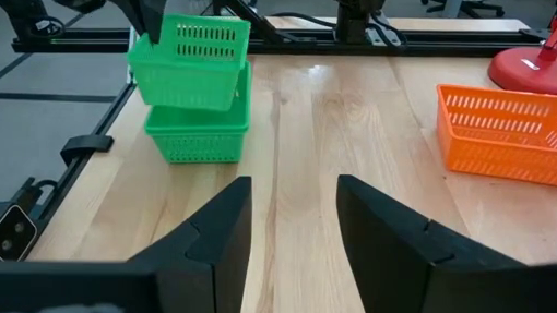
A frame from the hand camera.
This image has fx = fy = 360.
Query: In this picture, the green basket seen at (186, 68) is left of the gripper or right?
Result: Left!
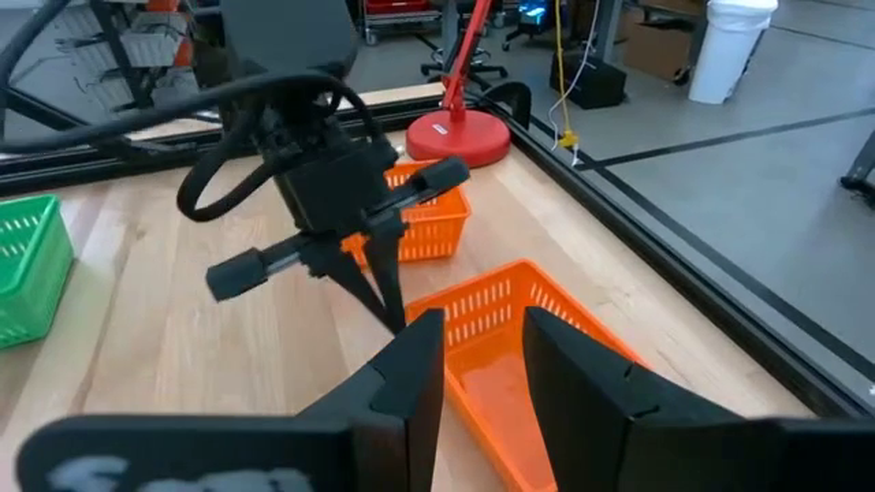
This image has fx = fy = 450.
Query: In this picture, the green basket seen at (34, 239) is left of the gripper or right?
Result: Left!
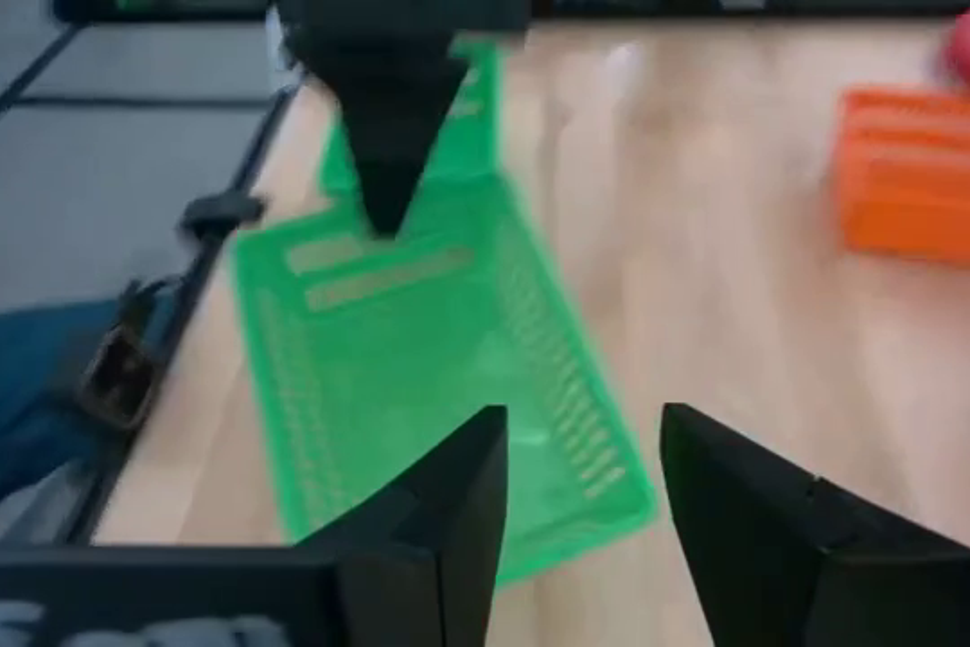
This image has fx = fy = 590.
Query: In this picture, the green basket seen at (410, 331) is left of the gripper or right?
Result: Left!
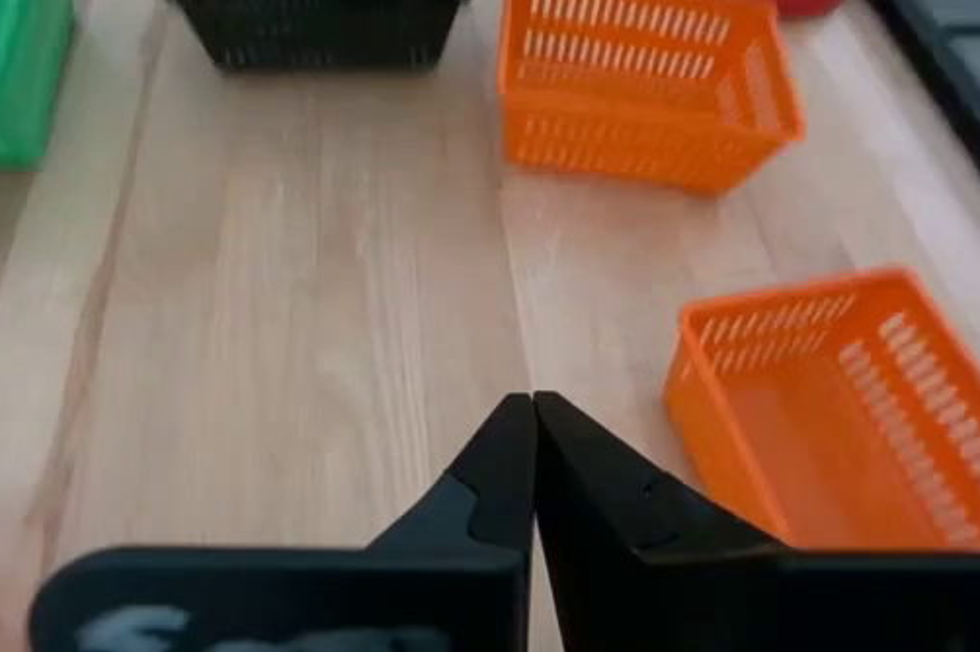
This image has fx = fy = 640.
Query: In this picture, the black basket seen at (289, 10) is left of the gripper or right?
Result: Left!
